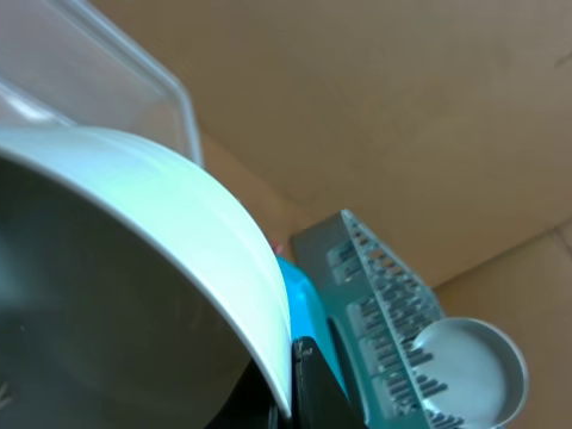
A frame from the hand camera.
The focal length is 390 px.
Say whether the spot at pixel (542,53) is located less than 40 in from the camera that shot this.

yep

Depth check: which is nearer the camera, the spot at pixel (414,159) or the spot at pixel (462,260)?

spot at pixel (414,159)

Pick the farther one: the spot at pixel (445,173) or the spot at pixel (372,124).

spot at pixel (445,173)

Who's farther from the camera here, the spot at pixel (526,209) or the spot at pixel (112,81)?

spot at pixel (526,209)

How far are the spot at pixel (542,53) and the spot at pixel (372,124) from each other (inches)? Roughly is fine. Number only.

12

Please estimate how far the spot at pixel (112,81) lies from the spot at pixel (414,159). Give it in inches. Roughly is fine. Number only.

24

